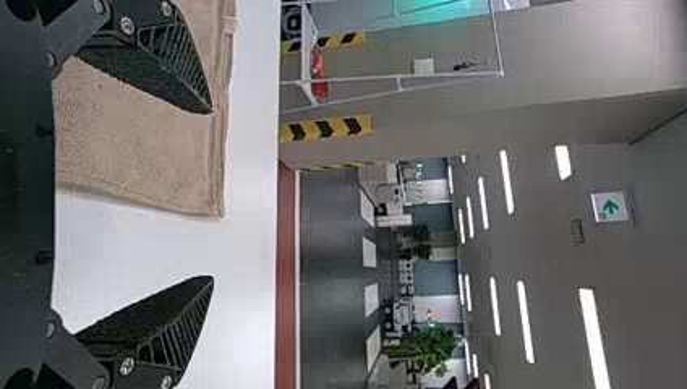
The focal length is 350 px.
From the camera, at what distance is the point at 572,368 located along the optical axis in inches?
158.65

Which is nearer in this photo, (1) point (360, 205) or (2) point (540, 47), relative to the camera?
(2) point (540, 47)

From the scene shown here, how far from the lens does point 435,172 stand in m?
11.955

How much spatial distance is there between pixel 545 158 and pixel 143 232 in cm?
494.0

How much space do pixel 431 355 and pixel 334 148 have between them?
7307 mm

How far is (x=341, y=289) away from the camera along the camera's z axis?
4711 millimetres

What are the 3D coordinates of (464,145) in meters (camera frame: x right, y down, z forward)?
(0.858, -0.357, 2.612)

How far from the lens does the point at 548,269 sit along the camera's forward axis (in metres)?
4.614

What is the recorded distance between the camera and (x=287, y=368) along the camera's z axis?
275.0cm

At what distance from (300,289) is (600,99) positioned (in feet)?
8.638

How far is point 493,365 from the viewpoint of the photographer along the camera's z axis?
338.29 inches

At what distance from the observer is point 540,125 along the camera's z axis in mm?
2306

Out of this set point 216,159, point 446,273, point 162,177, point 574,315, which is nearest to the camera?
point 162,177

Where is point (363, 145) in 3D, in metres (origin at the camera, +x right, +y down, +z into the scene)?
(0.107, -0.344, 2.529)

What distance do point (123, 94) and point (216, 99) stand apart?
0.147 m

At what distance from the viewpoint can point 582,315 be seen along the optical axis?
3.681 m

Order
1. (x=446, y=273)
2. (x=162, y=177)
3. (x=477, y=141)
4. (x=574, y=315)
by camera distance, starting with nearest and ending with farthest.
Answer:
(x=162, y=177), (x=477, y=141), (x=574, y=315), (x=446, y=273)

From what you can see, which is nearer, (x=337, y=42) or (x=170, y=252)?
(x=170, y=252)

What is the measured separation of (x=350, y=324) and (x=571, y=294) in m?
2.865

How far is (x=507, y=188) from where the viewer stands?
20.599ft

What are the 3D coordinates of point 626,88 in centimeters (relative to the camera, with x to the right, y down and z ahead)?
(155.8, -58.8, 195.7)

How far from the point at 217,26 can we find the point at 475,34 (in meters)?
2.174

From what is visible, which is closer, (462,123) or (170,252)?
(170,252)
